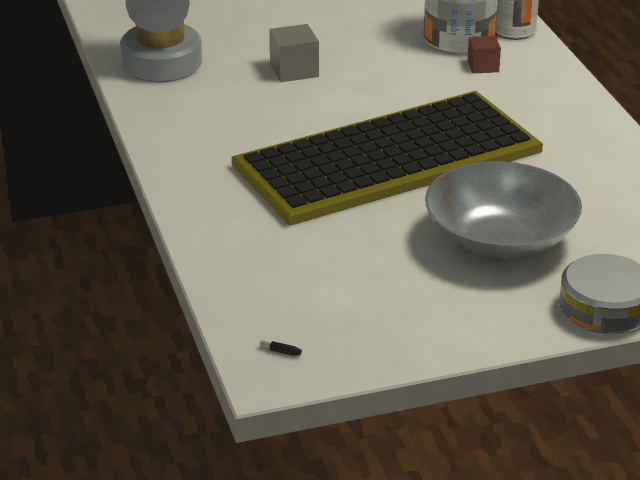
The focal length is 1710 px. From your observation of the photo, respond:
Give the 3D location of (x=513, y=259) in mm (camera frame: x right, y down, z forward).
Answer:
(183, 18, 1613)

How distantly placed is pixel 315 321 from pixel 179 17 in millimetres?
491

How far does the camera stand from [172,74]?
192.8 centimetres

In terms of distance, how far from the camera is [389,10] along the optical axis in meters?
2.087

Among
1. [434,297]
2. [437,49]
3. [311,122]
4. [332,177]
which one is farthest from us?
[437,49]

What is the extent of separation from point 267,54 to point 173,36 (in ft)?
0.404

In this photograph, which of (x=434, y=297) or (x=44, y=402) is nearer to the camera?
(x=434, y=297)

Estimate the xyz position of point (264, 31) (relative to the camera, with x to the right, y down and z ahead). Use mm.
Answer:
(-66, -249, 2040)

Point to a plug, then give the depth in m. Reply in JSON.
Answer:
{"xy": [281, 348], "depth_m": 1.512}

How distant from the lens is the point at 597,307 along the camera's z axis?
1524 millimetres

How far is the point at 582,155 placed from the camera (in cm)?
180.1

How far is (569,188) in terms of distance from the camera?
166.6cm

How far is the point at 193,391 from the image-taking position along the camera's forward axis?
9.773 ft

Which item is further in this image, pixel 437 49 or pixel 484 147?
pixel 437 49

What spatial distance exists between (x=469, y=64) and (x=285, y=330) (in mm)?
547

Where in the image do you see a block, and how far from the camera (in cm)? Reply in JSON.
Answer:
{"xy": [294, 52], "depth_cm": 191.9}

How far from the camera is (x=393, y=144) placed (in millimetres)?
1789

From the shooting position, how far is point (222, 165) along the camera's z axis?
1785 millimetres

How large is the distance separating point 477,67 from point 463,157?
215 millimetres
